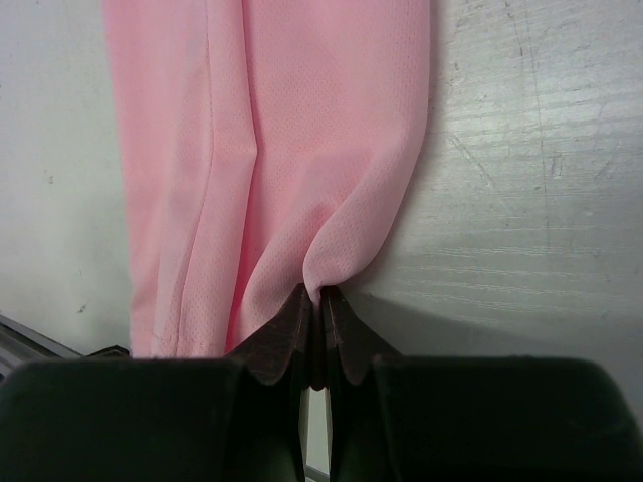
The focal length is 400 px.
farther of the pink shirt at (302, 151) and the spot at pixel (151, 242) = spot at pixel (151, 242)
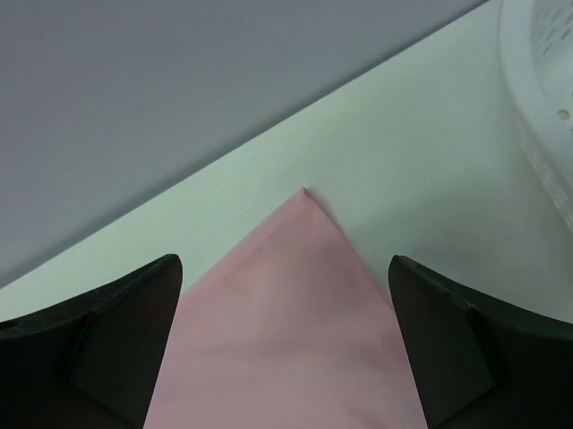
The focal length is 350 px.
farther of the spot at pixel (135, 329) and the back wall at (179, 89) = back wall at (179, 89)
